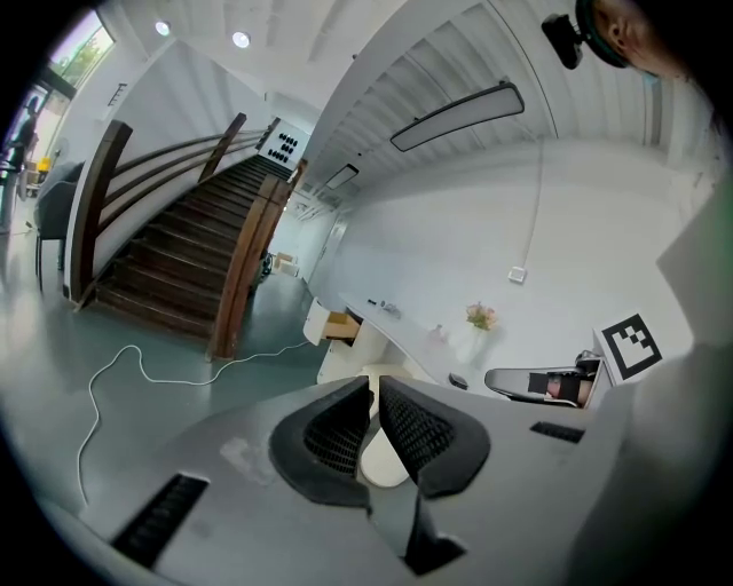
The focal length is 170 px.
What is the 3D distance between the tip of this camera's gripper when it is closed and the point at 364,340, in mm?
1012

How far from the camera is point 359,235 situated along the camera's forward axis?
269.1cm

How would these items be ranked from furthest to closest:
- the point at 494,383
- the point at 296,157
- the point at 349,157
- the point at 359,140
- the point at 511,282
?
the point at 296,157, the point at 349,157, the point at 359,140, the point at 511,282, the point at 494,383

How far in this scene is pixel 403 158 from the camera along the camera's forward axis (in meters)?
1.941

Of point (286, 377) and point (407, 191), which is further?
point (407, 191)

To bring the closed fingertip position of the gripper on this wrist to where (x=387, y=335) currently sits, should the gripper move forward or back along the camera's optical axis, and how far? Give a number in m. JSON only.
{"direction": "forward", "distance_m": 0.706}

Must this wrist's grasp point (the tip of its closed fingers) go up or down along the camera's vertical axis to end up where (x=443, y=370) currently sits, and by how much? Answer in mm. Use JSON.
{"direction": "down", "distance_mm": 251}

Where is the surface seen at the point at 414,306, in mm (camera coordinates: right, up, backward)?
(370, -113, -1431)

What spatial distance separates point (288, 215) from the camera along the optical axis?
605.8 centimetres

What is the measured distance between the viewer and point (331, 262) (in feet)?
10.756

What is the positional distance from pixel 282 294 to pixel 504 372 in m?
3.324

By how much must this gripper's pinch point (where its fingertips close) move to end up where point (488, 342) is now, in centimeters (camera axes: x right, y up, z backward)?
(69.0, -24.2, -77.7)

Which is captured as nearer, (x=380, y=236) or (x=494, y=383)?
(x=494, y=383)

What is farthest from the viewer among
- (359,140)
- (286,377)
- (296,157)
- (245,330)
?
(296,157)

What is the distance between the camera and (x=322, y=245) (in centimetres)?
420.1

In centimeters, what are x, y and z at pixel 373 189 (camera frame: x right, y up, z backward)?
(7.0, 186.2, -284.5)

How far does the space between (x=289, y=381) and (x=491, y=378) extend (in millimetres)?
1352

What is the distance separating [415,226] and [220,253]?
203.4 centimetres

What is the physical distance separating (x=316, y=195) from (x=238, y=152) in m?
2.084

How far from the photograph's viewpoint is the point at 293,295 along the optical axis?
3.189m

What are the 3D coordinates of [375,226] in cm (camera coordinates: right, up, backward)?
(7.2, 95.1, -236.9)

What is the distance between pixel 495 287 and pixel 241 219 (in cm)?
283.5

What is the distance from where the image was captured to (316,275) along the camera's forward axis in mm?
3797

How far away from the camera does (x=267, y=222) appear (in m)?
0.926

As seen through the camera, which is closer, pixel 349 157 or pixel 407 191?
pixel 407 191

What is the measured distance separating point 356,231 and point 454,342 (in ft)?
7.663

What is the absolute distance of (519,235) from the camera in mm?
882
